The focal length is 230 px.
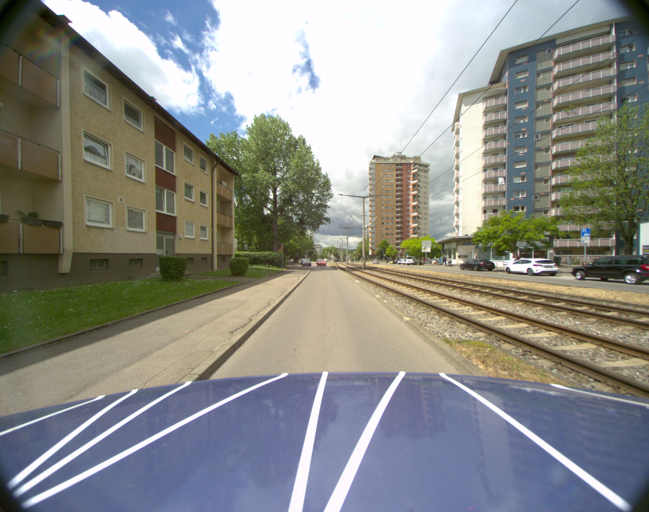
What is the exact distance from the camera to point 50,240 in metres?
8.26

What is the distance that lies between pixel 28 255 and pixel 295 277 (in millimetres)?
12368

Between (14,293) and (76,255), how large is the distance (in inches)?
86.9

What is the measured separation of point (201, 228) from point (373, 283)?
15.2 meters

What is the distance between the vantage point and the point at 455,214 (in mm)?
54831

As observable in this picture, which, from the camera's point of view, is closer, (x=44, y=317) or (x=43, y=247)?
(x=44, y=317)

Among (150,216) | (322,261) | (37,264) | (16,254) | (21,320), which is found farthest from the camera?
(322,261)

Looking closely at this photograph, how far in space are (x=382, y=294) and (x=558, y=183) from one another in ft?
165

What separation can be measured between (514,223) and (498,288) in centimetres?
1455

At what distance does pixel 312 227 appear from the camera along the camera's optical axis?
36946 mm

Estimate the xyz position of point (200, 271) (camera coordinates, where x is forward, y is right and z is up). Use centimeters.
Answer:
(1794, -989, -104)

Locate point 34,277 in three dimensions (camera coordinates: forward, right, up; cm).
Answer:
(798, -1020, -65)

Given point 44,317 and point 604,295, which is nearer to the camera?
point 44,317

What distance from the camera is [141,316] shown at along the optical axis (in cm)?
587

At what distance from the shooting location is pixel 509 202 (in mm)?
43275

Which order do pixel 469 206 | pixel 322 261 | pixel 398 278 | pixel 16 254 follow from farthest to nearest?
pixel 469 206
pixel 322 261
pixel 398 278
pixel 16 254

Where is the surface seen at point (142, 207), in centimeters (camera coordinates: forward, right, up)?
(1252, -1005, 283)

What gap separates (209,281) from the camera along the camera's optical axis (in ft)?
42.0

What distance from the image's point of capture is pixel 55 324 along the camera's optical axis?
16.2 feet

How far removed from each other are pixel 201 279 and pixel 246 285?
3.63 meters

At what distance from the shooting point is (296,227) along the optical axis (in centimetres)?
3208

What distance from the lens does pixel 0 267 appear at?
7250mm

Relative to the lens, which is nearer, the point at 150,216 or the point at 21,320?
the point at 21,320
